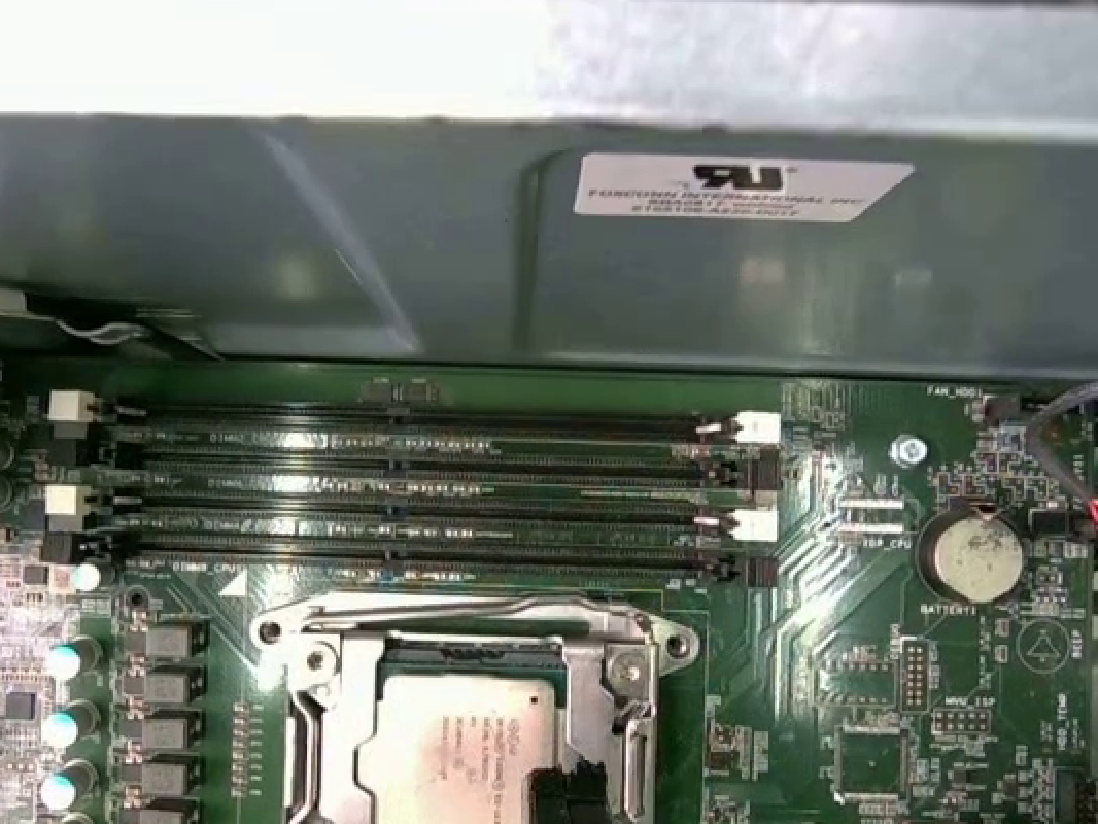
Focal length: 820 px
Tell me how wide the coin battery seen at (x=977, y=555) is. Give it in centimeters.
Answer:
About 2.3 centimeters.
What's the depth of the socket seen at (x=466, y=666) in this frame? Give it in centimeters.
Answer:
I'd say 18.4 centimeters.
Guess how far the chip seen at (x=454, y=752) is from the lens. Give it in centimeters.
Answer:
Somewhere near 18.0 centimeters.
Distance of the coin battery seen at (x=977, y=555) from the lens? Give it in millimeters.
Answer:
It's roughly 181 millimeters from the lens.
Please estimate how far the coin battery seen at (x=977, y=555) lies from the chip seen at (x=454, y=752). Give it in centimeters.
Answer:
That's roughly 12.5 centimeters.
